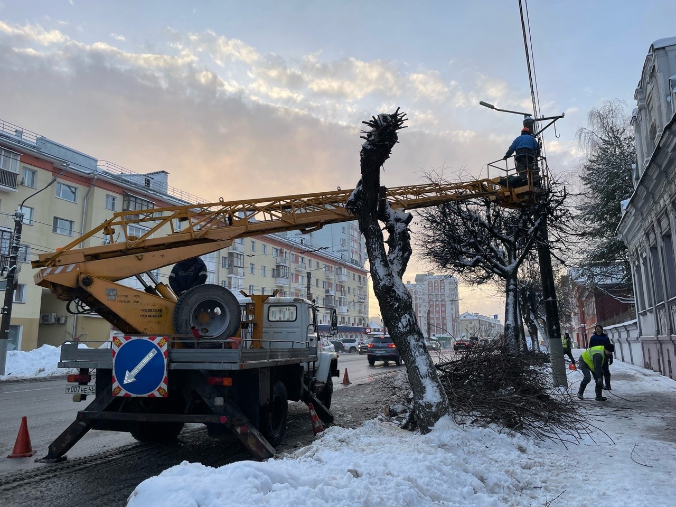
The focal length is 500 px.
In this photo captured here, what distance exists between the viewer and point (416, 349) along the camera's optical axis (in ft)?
26.0

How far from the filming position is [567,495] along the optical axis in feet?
17.3

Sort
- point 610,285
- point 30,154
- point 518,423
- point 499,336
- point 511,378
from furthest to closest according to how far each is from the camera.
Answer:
1. point 610,285
2. point 30,154
3. point 499,336
4. point 511,378
5. point 518,423

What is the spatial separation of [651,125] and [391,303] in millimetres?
14775

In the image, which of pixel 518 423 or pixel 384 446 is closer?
pixel 384 446

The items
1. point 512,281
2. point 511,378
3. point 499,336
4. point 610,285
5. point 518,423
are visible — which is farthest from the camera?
point 610,285

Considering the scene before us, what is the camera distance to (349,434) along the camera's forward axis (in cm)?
700

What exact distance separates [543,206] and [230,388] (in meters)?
10.8

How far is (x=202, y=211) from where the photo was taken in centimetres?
1023

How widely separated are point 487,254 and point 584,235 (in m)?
3.90

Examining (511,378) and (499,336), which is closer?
(511,378)

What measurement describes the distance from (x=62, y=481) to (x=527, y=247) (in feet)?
44.2

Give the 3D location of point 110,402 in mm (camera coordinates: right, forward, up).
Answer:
(-3045, 6730, -1994)

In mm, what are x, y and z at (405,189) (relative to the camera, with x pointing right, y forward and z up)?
(1540, 11430, 1444)

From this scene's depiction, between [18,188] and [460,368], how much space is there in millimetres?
31544

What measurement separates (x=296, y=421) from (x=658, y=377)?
1309 cm

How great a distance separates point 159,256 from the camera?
896 cm

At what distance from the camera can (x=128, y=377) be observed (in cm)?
652

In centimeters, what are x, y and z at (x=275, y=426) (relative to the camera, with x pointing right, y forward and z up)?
(-99, 806, -278)

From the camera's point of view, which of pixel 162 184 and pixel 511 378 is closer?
pixel 511 378

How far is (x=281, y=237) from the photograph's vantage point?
59688 mm

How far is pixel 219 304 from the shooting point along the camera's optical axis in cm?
843

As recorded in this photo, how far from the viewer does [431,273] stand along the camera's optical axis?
25047 mm
